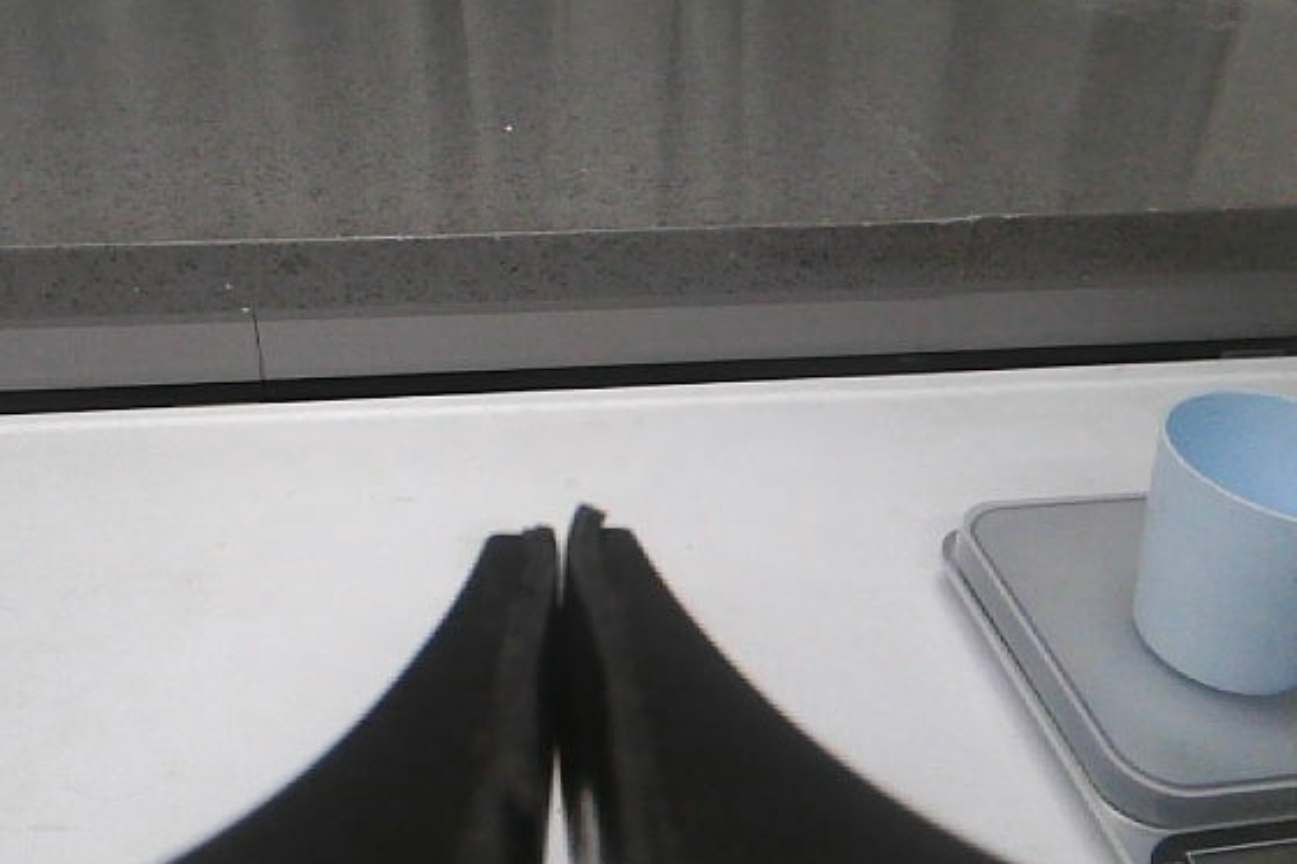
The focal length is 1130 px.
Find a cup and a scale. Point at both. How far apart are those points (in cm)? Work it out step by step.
Cup: at (1217, 566), depth ≈ 36.4 cm
Scale: at (1182, 765), depth ≈ 36.4 cm
Offset across the image ≈ 6.4 cm
Depth offset = 36.4 - 36.4 = 0.0 cm
Total distance = √(offset across the image² + depth offset²) = √(6.4² + 0.0²) = 6.4 cm
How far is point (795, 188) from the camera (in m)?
0.622
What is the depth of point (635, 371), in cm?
62.4
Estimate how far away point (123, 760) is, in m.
0.406
